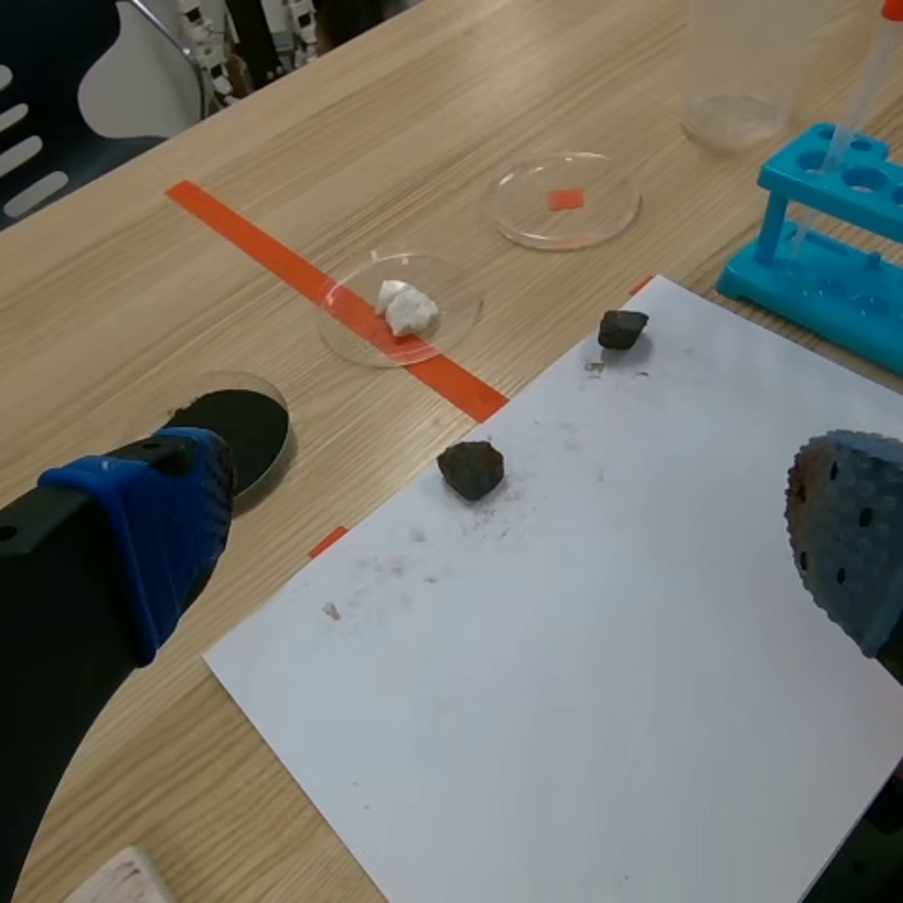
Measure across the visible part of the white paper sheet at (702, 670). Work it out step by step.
True size: about 21.2 cm
Edges: (494, 417), (842, 840)
Apparent size = sqrt((842 - 494)^2 + (840 - 417)^2) = 548 px
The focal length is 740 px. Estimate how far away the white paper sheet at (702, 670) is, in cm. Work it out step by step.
Depth = focal length * true size / apparent size = 740 * 21.2 / 548 = 28.6 cm
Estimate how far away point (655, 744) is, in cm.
25.7
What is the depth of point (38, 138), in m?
1.089
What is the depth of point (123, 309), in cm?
44.6
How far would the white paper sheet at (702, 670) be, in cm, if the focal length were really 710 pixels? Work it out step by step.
Depth = focal length * true size / apparent size = 710 * 21.2 / 548 = 27.5 cm
